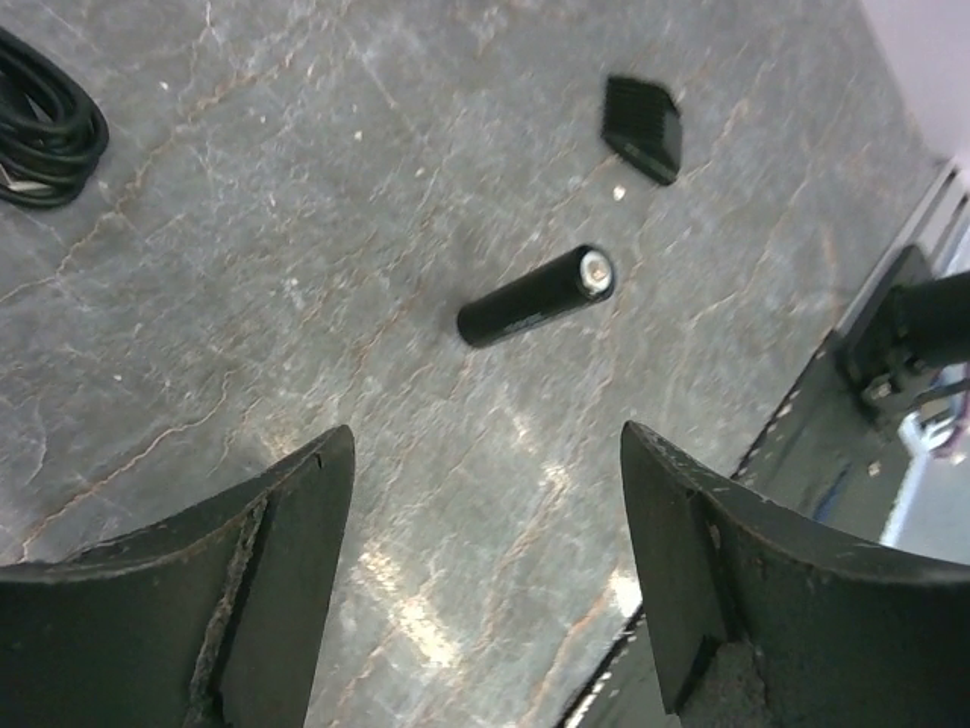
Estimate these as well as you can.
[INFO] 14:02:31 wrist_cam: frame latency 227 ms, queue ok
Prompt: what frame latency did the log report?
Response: The log reported a frame latency of 227 ms.

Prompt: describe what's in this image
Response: Two dark gripper fingers reach in over a grey marbled surface with a black cylinder, a small black angular piece and a coil of black cable on it, and blurry equipment off to the right.

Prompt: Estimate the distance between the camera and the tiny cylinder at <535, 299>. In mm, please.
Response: 189 mm.

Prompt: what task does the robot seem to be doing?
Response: It looks like it's lining up to pick up the black cylinder.

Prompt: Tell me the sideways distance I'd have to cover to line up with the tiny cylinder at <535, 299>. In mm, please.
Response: Right by 15 mm.

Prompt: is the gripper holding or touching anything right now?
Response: No, the jaws are open and nothing is between their tips.

